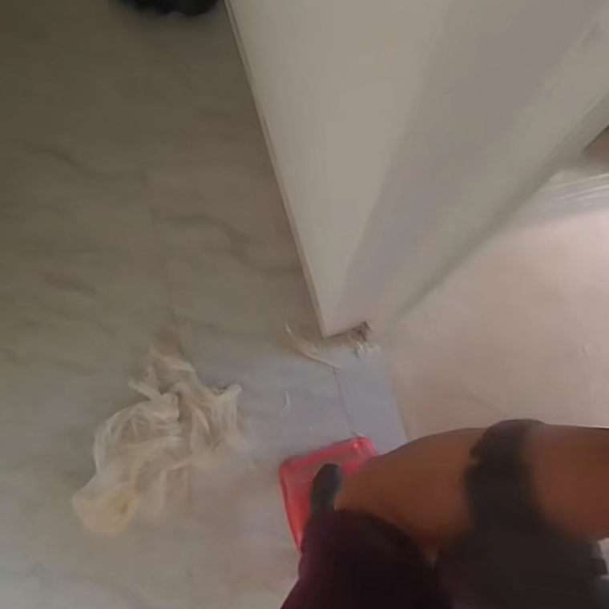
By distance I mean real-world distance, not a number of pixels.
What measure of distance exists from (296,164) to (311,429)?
104.2 cm

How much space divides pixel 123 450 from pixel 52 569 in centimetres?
45.5

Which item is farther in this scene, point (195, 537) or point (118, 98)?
point (118, 98)

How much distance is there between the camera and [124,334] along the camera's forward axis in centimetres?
199.3

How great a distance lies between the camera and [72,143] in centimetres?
184.8

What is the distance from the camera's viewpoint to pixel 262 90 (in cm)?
182.3

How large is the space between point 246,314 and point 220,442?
0.50 meters

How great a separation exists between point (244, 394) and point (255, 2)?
1463 mm

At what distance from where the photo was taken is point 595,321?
6.495ft

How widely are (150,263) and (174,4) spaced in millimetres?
1124

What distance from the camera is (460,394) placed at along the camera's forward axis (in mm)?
1925

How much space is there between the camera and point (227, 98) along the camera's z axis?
207.2cm

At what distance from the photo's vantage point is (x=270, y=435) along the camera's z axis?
69.24 inches

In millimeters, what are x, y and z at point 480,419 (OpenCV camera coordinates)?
(726, 475, 1918)

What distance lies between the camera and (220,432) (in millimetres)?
1710

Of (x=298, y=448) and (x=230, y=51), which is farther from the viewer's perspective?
(x=230, y=51)

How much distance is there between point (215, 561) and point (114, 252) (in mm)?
1274

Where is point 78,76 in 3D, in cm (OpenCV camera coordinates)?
(-90.8, -91.4, 186.3)

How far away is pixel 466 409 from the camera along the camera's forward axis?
1.93 metres

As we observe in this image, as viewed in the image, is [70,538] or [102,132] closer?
[70,538]

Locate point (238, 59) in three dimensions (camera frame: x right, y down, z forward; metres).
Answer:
(-0.291, -1.079, 2.047)
